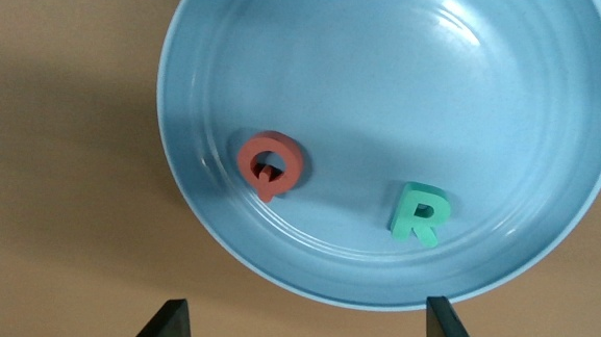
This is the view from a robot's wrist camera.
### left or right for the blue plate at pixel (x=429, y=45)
The blue plate at pixel (x=429, y=45)? right.

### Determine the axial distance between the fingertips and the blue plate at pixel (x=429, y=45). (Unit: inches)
1.0in from the fingertips.

